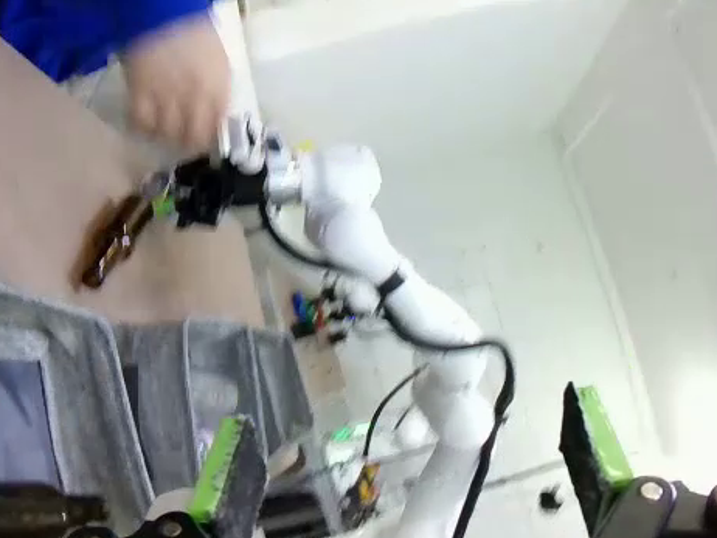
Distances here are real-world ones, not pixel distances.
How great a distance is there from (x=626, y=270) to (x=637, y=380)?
81.0 cm

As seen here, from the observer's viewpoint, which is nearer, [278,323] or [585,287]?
[278,323]

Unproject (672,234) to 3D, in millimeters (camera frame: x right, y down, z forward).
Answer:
(1710, -186, 2732)

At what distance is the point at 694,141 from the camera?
2.302 m

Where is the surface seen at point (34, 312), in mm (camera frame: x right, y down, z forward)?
(-280, 38, 430)

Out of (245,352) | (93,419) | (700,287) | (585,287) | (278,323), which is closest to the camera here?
(93,419)

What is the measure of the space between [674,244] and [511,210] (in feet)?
4.623

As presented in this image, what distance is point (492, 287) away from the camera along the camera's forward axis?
389.9 cm

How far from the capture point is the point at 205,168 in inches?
31.90

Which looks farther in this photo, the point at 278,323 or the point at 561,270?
the point at 561,270

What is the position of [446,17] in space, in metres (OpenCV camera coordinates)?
(0.370, -1.082, 2.233)

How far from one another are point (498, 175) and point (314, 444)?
2613 millimetres

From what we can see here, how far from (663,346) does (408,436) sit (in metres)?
1.828

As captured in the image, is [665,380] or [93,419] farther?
[665,380]

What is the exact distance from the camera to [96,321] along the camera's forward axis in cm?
48.7

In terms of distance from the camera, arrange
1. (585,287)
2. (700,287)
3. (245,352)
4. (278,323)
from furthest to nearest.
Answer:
(585,287), (700,287), (278,323), (245,352)

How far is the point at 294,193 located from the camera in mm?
829

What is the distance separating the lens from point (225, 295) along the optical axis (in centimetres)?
110.2

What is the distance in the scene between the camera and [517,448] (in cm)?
363.9

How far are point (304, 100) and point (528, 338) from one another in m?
2.250

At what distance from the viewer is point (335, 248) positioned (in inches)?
31.31

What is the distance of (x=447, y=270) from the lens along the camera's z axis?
396.8 cm

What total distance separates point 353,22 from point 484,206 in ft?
6.858
